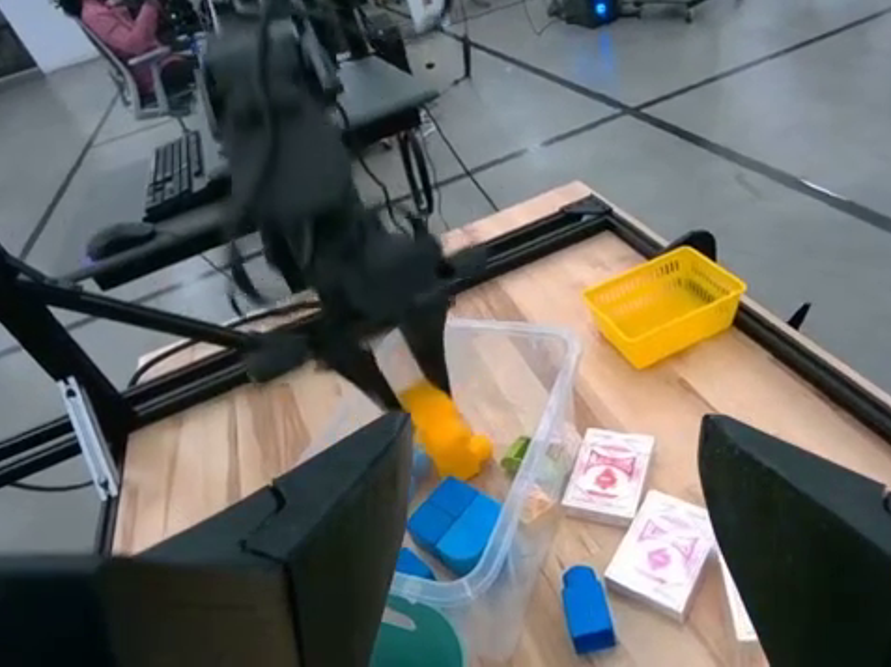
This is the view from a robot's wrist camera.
Would a 10 centimetres slot accommodate the pink-white card at (602, 497) widthwise?
Yes
